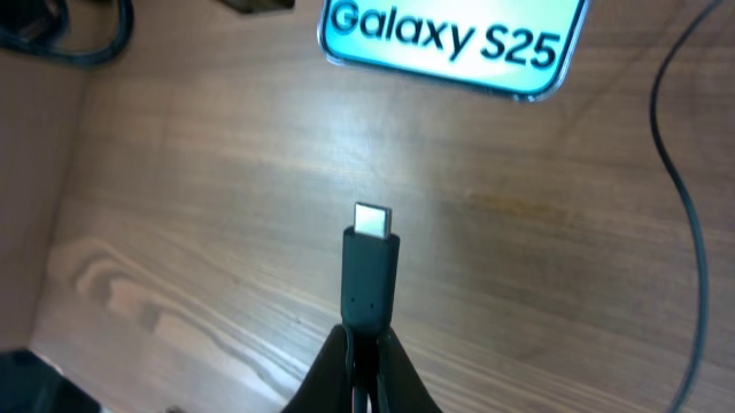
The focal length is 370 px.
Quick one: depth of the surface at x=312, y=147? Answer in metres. 0.443 metres
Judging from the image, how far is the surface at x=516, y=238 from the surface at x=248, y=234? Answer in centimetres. 31.5 centimetres
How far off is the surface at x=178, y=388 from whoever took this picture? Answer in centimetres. 49.8 centimetres
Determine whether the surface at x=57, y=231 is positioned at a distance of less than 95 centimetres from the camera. yes
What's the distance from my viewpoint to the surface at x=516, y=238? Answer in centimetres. 33.4 centimetres
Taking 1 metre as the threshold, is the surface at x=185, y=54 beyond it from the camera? no
